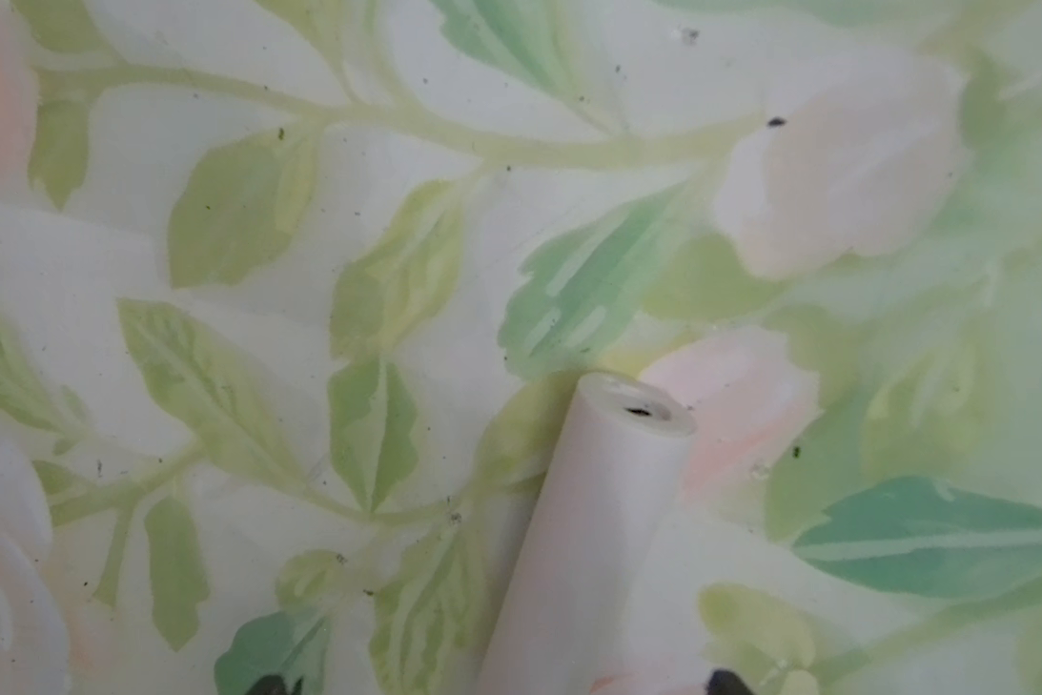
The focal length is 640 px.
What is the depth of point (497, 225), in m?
0.13
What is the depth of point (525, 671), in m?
0.14
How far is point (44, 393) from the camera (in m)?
0.17
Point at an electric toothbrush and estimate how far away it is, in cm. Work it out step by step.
Position in the image: (582, 571)
Endpoints: (489, 642), (593, 683)
Size in the image = sqrt((593 - 489)**2 + (683 - 642)**2) = 112 px
True size ~ 2.4 cm
Depth = focal length * true size / size in the image = 640 * 2.4 / 112 = 13.7 cm
